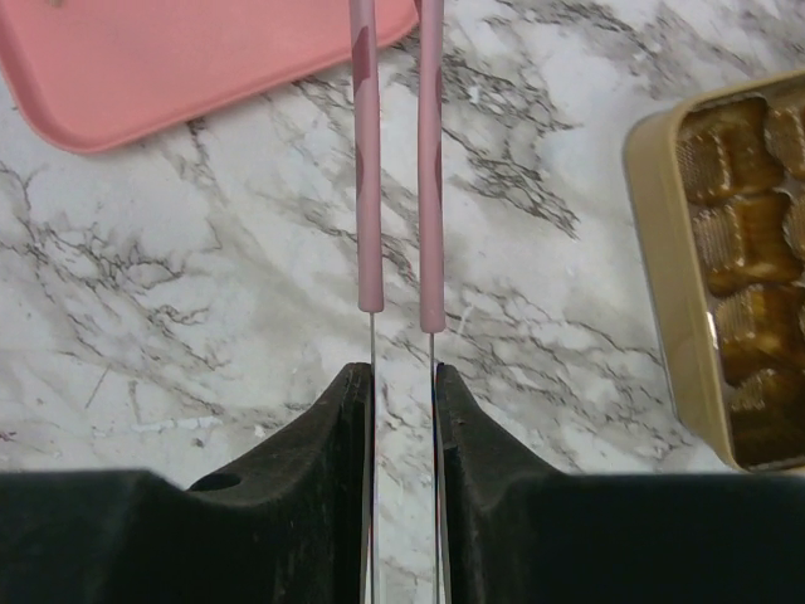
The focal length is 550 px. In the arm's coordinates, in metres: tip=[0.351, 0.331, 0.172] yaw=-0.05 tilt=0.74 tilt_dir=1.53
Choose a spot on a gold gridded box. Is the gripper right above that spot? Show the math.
Gold gridded box: pixel (789, 170)
Spot straight below the gripper: (418, 301)
Offset right in the image ≈ 0.166 m
Offset up in the image ≈ 0.064 m
Image right, in the arm's axes = (cos(yaw), sin(yaw)) = (cos(-0.05), sin(-0.05)) = (0.999, -0.050)
Image up, in the arm's axes = (-sin(yaw), cos(yaw)) = (0.050, 0.999)
Move = offset right * image right + offset up * image up = 0.166 * (0.999, -0.050) + 0.064 * (0.050, 0.999) = (0.169, 0.056) m
New position = tip + move = (0.351, 0.331) + (0.169, 0.056) = (0.520, 0.387) m
Length of the move = sqrt(0.169^2 + 0.056^2) = 0.178 m
Lined up (within 0.02 m)? 0.178 >= 0.02, so no
